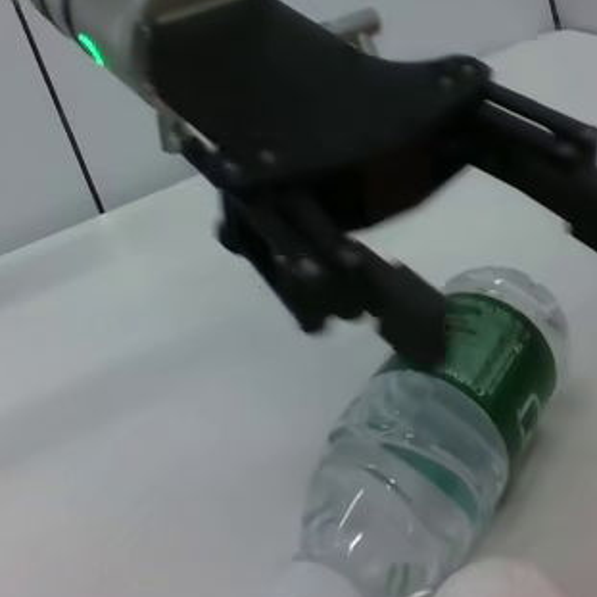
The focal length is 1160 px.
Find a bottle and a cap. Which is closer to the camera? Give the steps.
Bottle: at (409, 484), depth ≈ 38.2 cm
Cap: at (311, 594), depth ≈ 34.6 cm
Compare the depths: 34.6 < 38.2
Answer: cap
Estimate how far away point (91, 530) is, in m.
0.490
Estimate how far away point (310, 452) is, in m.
0.493
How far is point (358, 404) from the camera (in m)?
0.413
